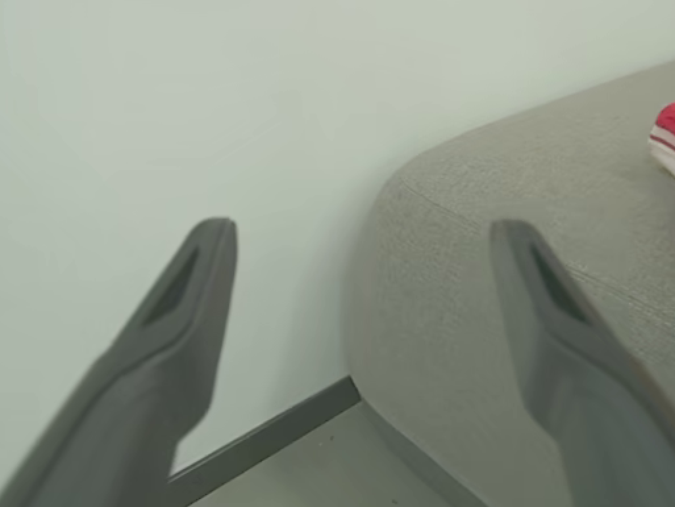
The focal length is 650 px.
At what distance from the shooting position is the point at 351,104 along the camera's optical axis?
0.560m

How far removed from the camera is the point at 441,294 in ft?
1.595

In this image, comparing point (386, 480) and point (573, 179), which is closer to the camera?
point (573, 179)

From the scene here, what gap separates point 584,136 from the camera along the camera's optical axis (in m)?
0.520

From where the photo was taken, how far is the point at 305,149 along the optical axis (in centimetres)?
55.4

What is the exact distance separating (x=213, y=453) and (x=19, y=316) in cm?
26.2

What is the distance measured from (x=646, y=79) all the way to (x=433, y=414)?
1.407 feet

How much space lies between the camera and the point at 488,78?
0.646 meters

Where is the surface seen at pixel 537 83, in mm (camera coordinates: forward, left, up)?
(698, -225, 188)

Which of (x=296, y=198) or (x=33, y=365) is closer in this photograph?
(x=33, y=365)

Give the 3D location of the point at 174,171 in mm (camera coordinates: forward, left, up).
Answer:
(490, 122, 61)

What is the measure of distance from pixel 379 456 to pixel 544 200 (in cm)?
37.7

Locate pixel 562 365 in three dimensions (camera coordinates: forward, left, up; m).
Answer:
(0.081, -0.028, -0.014)

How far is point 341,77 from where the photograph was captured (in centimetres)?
53.9

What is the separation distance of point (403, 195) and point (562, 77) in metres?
0.325

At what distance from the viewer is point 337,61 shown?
527 millimetres

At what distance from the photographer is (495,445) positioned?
1.572 ft

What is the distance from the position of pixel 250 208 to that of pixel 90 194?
0.441 ft

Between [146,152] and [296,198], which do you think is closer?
[146,152]

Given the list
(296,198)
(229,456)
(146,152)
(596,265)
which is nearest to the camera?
(596,265)

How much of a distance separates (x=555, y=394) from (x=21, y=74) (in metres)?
0.404

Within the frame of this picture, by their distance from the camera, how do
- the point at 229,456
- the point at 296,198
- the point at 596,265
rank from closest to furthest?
the point at 596,265, the point at 296,198, the point at 229,456

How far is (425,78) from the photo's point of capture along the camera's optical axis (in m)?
0.594
